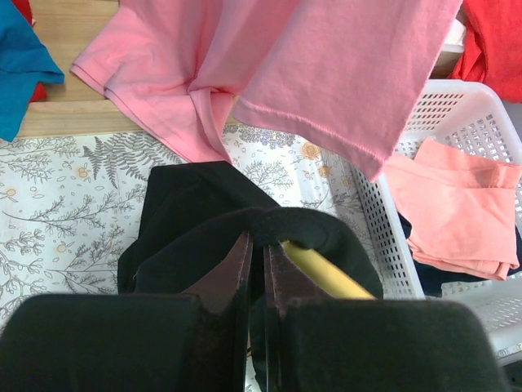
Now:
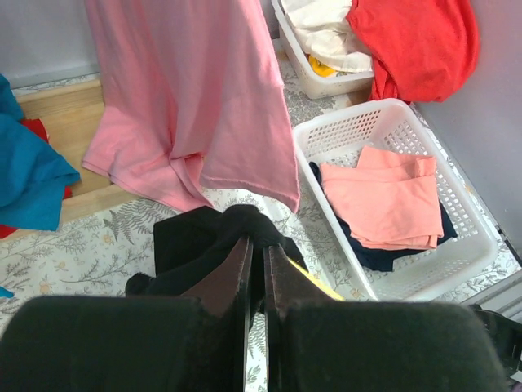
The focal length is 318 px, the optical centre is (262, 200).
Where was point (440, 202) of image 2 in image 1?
[515, 225]
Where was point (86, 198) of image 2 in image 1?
[64, 107]
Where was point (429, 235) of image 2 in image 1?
[500, 262]
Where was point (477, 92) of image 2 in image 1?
out of view
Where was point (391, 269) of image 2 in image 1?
[438, 294]
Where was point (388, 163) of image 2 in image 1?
[454, 164]
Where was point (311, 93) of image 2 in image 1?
hidden
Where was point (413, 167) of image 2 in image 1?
[487, 174]
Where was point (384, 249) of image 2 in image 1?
[436, 267]
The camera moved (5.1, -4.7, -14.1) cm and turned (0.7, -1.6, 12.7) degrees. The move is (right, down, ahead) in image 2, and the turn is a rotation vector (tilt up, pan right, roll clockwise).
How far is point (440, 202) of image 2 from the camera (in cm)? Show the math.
Match in image 1: (515, 225)
Lens distortion: small
With the camera's turn undone = (515, 225) rotated by (-0.7, 1.6, -12.7) degrees = (529, 171)
Disparity in x = 529 − 440 = 89 px
Pixels from centre = 529 − 262 = 267 px
Depth = (focal length × move right − pixels from centre × move ahead) ÷ disparity = (318 × 5.1 − 267 × (-14.1)) ÷ 89 = (1621.8 − (-3764.7)) ÷ 89 = 5386.5 ÷ 89 = 60.5 cm
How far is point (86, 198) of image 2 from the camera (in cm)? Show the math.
Match in image 1: (64, 107)
Lens distortion: small
With the camera's turn undone = (64, 107) rotated by (-0.7, 1.6, -12.7) degrees = (62, 157)
Disparity in y = 157 − 198 = -41 px
Pixels from centre = 157 − 200 = -43 px
Depth = (focal length × move down − pixels from centre × move ahead) ÷ disparity = (318 × (-4.7) − (-43) × (-14.1)) ÷ (-41) = (-1494.6 − 606.3) ÷ (-41) = -2100.9 ÷ (-41) = 51.2 cm
